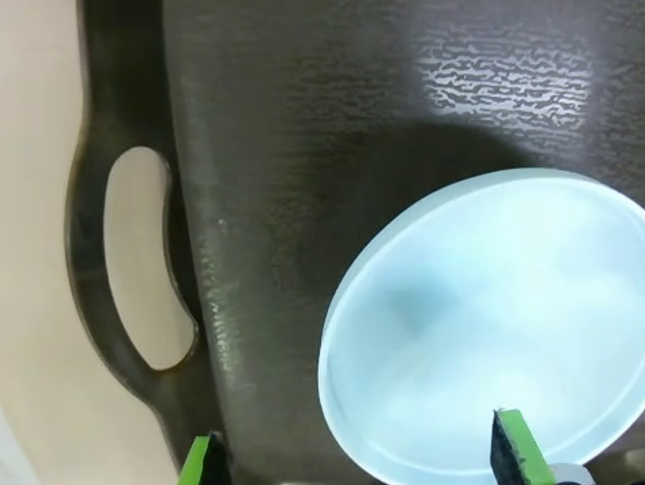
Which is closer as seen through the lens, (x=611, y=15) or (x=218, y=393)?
(x=611, y=15)

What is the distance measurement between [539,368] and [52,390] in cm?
20.3

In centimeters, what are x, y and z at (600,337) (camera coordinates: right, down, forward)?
(10.5, 3.5, 16.3)

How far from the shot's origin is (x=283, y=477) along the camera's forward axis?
21.8cm

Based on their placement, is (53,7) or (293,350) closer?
(53,7)

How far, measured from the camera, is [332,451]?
0.701ft

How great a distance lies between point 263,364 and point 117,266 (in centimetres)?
6.8

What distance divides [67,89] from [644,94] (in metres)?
0.205

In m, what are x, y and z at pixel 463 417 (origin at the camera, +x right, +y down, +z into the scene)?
(0.053, 0.066, 0.174)

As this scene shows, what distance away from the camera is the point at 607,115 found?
15.6 cm

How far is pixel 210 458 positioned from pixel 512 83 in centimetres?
14.6

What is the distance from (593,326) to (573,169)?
0.191 ft

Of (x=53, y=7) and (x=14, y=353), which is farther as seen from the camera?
(x=14, y=353)

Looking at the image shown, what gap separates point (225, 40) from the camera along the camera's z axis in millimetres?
142

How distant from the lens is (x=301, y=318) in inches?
7.22

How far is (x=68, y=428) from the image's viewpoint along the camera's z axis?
0.197 meters

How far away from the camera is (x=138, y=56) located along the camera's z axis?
141mm

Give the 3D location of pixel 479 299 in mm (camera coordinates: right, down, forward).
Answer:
(54, 19, 164)

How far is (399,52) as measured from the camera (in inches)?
5.79

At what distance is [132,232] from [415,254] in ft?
0.319

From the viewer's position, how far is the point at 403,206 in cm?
16.7
